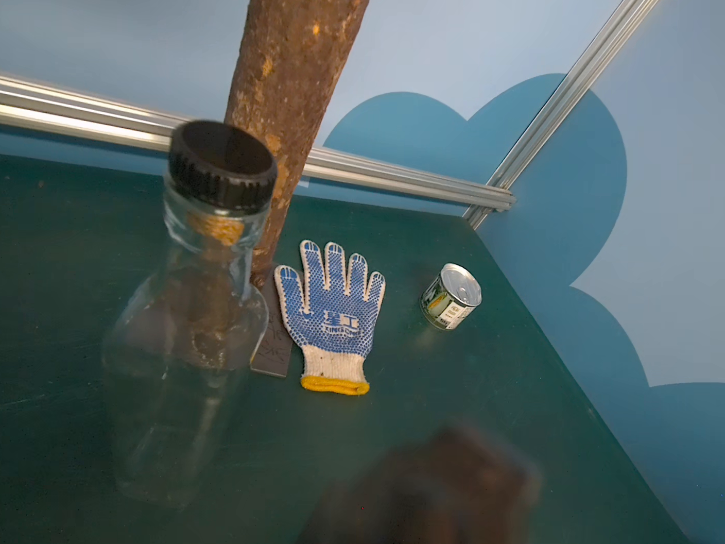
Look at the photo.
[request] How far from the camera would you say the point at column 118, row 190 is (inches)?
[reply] 16.4 in
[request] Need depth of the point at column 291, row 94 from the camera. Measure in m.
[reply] 0.206 m
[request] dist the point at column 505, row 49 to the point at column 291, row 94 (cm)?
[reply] 45.4 cm
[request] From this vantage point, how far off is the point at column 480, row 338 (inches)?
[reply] 20.6 in
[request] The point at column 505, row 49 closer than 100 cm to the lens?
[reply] Yep
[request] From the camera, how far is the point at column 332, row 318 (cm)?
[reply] 41.3 cm
